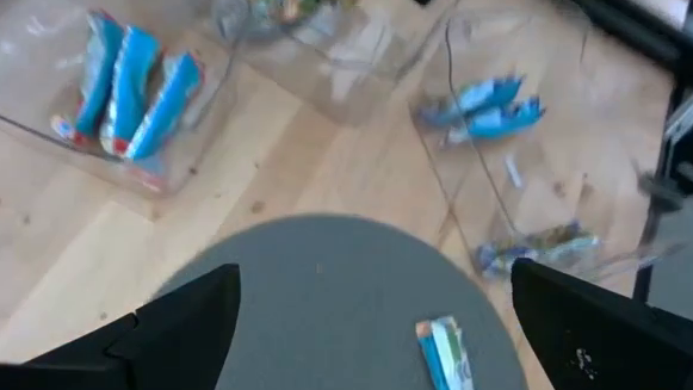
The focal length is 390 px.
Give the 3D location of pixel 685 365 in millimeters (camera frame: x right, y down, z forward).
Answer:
(51, 26, 59)

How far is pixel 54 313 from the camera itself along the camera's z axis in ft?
0.963

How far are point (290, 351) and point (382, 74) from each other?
1.029ft

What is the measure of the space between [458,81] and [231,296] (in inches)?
17.52

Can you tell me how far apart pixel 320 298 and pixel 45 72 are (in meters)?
0.332

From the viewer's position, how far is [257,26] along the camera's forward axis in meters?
0.430

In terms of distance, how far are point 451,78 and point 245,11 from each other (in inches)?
9.96

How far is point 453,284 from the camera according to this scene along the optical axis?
386 millimetres

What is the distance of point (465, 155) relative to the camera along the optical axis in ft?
1.450

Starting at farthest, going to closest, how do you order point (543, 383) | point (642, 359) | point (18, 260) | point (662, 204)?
point (662, 204) > point (543, 383) > point (18, 260) > point (642, 359)

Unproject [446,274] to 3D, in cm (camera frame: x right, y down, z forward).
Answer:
(10.0, 8.0, 38.7)

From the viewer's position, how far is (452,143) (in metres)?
0.442

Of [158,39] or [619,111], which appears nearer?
[158,39]

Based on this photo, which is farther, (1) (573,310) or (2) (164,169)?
(2) (164,169)

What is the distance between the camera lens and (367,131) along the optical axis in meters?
0.421

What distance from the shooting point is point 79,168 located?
0.333 meters

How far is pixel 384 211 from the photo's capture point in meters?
0.394
